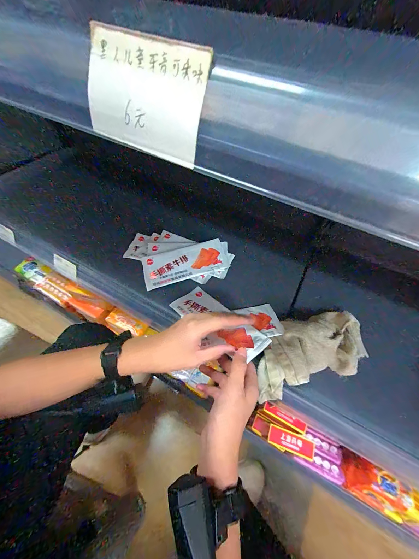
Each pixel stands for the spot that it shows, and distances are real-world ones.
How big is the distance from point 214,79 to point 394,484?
0.73 meters

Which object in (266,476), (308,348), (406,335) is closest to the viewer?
(308,348)

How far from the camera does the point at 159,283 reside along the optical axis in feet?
1.44

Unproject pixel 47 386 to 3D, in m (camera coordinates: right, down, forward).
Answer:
(-0.216, 0.142, 0.287)

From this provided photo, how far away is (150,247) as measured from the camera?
1.581ft

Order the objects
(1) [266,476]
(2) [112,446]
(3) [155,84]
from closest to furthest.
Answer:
(3) [155,84] < (1) [266,476] < (2) [112,446]

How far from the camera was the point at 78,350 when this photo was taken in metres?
0.32

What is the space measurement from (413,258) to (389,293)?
0.263ft

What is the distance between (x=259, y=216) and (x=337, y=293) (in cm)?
24.4

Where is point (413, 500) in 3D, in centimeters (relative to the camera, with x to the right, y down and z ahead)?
(41.1, 44.4, 43.3)

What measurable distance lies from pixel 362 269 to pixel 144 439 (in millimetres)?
793

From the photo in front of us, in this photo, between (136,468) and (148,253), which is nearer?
(148,253)

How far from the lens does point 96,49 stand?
11.5 cm

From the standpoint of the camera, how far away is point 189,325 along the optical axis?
28.6 cm

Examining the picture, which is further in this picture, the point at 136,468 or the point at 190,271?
the point at 136,468

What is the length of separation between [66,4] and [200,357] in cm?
31.6

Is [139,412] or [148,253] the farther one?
[139,412]

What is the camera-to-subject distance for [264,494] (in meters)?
0.59

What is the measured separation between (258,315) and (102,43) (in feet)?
1.26

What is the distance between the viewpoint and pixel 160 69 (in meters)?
0.10

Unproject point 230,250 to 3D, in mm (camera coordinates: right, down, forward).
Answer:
(49, -68, 509)

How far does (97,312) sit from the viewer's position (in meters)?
0.62

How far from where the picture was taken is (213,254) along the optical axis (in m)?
0.46
